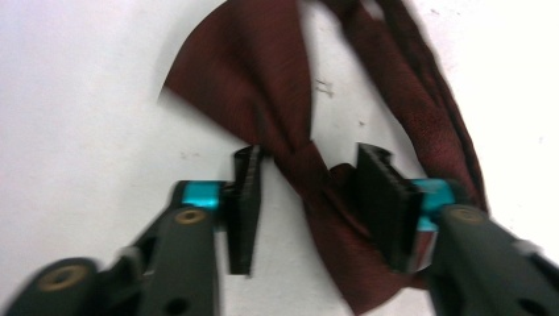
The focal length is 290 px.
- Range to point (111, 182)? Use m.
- Approximately 0.105 metres.
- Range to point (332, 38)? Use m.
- Approximately 0.117 metres.
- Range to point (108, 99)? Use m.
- Approximately 0.105 metres.
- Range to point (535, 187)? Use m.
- Approximately 0.125 metres.
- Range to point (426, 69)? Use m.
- Approximately 0.116 metres.
